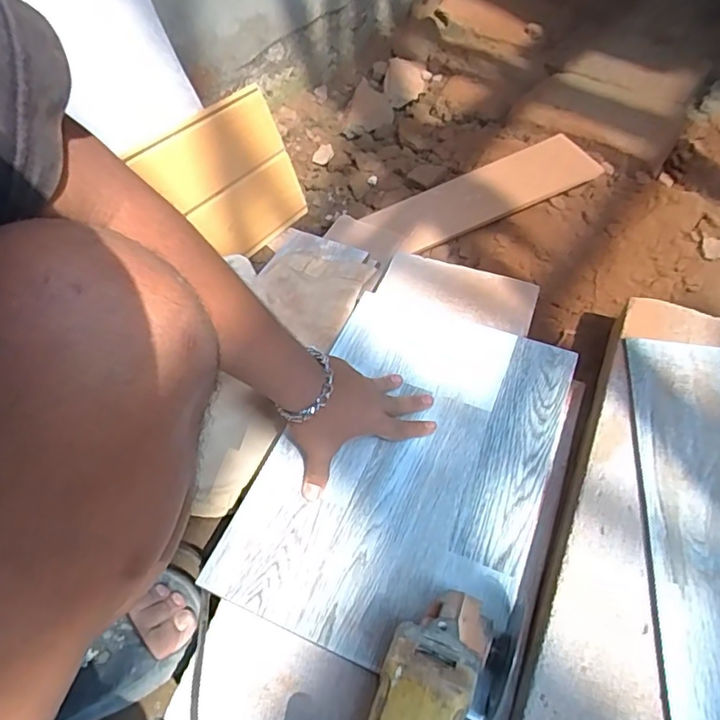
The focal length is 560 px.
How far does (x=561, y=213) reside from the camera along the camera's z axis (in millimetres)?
911

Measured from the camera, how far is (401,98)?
109.6 centimetres

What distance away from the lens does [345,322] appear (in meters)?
0.713

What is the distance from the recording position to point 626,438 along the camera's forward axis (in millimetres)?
599

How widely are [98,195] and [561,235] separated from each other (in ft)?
2.429

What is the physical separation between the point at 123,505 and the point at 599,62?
1202 millimetres

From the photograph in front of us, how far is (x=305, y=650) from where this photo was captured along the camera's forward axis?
48.4cm

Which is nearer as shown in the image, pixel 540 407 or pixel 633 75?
pixel 540 407

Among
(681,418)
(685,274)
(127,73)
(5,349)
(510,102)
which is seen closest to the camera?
(5,349)

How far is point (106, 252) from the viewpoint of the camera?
0.246m

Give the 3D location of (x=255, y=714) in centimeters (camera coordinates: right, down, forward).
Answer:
(-8.6, 29.0, 45.8)

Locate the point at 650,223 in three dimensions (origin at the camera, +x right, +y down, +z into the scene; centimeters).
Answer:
(44.9, -21.0, 87.4)

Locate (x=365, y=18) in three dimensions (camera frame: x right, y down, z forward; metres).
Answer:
(0.010, -0.681, 1.121)

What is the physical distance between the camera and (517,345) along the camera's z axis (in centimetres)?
67.1

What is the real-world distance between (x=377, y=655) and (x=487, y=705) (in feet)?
0.310

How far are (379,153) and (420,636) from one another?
0.857m

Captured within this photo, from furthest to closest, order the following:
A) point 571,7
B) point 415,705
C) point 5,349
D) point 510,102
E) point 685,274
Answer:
point 571,7 → point 510,102 → point 685,274 → point 415,705 → point 5,349

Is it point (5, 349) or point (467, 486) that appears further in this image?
point (467, 486)

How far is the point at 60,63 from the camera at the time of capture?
0.851 feet

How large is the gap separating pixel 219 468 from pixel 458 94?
32.80 inches

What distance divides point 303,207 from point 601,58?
0.668m

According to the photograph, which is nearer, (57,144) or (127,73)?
(57,144)

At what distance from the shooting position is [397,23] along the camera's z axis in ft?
3.890
